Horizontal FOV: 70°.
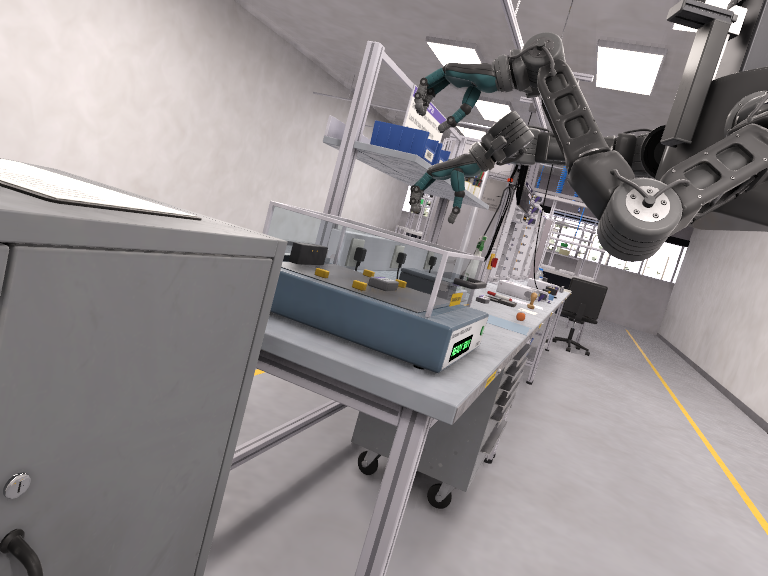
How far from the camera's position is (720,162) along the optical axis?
2.646 feet

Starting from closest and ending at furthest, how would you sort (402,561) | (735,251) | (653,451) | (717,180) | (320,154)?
(717,180) < (402,561) < (653,451) < (735,251) < (320,154)

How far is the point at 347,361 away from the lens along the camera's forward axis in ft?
2.739

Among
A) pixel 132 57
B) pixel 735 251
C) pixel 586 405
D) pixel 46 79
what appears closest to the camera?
pixel 586 405

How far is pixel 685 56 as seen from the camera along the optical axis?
5178mm

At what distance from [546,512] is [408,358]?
1.647 metres

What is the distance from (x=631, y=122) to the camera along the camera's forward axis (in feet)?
25.339

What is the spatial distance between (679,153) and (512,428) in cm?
230.2

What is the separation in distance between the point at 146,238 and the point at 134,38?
6.642 meters

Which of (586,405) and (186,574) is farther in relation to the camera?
(586,405)

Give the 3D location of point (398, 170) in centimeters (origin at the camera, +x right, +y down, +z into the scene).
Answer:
(4.8, -39.0, 180.8)

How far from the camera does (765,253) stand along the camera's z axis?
688.1 cm

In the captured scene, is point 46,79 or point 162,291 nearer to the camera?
point 162,291

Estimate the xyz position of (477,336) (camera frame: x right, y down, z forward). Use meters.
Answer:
(0.196, 0.102, 1.142)

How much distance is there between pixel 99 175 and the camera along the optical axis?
6.126m

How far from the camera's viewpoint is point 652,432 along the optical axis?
3.938m

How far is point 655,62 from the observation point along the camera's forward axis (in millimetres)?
5341

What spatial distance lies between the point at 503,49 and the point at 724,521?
534.4cm

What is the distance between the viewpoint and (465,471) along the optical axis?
190.2 cm

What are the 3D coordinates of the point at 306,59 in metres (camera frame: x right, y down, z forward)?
(-1.293, -3.812, 9.082)

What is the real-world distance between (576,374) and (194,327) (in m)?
5.253

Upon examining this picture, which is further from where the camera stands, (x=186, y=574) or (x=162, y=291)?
(x=186, y=574)

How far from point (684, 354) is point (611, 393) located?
569.5 cm
